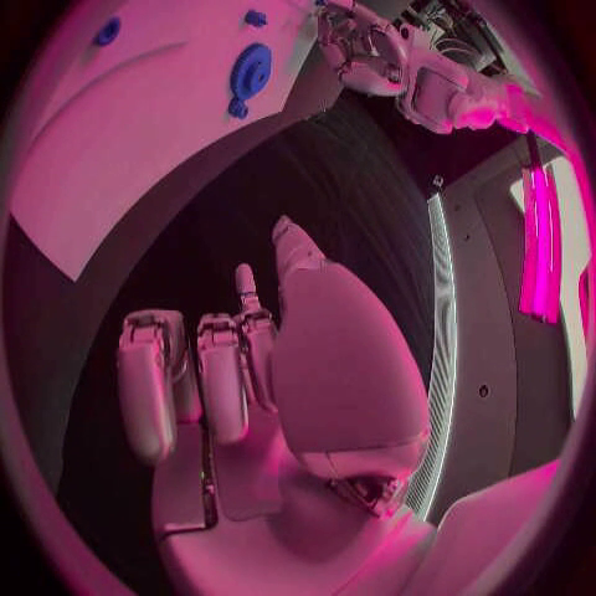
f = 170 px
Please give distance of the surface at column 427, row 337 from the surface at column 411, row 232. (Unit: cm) Approximately 84.3 cm
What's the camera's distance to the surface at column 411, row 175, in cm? Approximately 189.3 cm
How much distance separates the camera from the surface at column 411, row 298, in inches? Approximately 46.3 in
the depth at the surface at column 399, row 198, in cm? Approximately 139.2 cm
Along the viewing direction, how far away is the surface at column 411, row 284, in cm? Approximately 120.8 cm
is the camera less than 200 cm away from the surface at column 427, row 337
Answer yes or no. Yes
